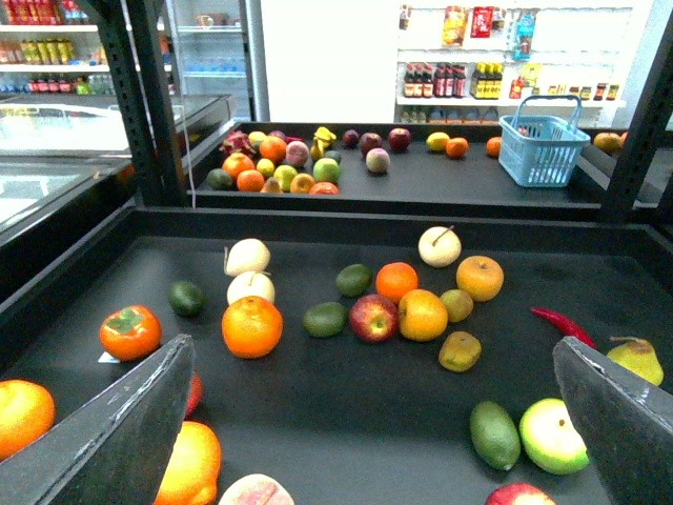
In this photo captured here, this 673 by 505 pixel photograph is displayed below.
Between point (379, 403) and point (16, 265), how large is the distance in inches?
27.40

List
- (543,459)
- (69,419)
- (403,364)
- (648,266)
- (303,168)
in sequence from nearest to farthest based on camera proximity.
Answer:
(69,419) → (543,459) → (403,364) → (648,266) → (303,168)

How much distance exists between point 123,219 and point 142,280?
188 mm

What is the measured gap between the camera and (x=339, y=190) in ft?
4.317

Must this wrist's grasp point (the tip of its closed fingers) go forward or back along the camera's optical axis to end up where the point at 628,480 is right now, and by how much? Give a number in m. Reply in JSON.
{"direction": "back", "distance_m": 0.021}

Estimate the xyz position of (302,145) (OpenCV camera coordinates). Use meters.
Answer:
(-0.136, -0.442, 1.652)

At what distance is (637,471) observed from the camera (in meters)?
0.076

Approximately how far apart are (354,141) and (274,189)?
76.2 centimetres

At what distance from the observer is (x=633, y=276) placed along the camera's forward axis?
890 millimetres

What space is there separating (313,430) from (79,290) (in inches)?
22.51

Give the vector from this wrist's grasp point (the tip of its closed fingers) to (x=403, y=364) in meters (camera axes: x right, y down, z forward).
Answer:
(0.098, 0.148, 0.569)

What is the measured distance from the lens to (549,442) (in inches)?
19.57

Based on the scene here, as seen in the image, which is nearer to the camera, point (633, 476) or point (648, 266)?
point (633, 476)

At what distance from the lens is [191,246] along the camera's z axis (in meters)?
1.002

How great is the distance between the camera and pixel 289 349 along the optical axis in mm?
702

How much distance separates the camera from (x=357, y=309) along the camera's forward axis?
709 mm

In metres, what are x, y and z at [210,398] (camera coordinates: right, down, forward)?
(-0.186, 0.208, 0.617)

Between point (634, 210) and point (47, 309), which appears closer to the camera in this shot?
point (47, 309)

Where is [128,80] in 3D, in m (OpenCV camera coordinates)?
(-0.428, -0.365, 0.855)

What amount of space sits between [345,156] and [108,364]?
1.307 metres

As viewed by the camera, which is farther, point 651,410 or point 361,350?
point 361,350

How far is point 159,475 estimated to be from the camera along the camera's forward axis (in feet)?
0.283

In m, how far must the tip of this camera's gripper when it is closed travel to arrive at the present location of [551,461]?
0.513

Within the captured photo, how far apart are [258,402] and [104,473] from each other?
575mm

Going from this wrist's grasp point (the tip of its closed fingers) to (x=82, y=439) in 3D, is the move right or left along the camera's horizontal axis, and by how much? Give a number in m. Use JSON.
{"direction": "left", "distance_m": 0.048}

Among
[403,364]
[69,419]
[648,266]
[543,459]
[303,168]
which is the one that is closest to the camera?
[69,419]

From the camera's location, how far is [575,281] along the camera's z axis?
2.871ft
